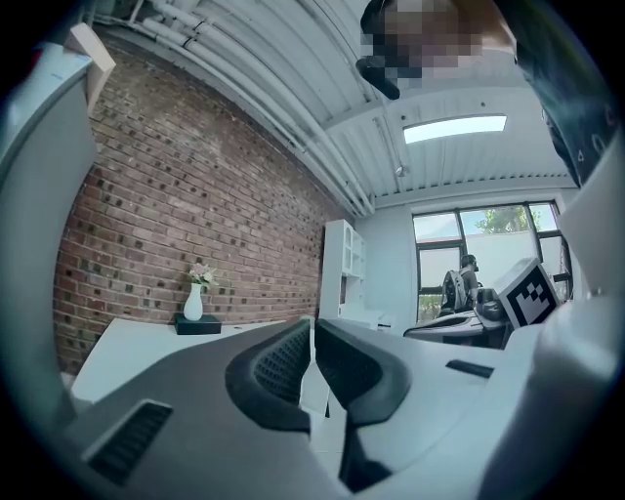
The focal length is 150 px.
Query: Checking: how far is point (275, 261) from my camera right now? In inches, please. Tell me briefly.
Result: Point (275, 261) appears at a camera distance of 52.8in.
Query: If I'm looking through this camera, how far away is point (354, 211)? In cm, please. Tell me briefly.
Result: Relative to the camera, point (354, 211) sits at a depth of 293.8cm.
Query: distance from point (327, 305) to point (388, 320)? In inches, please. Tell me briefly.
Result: A string stretched from point (327, 305) to point (388, 320) would measure 31.4in.
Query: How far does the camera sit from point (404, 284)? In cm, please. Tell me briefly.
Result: From the viewpoint of this photo, point (404, 284) is 232.6cm away.
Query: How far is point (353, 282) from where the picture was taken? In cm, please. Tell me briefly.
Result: From where the picture was taken, point (353, 282) is about 230.0cm away.
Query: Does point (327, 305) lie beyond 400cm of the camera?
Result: No.
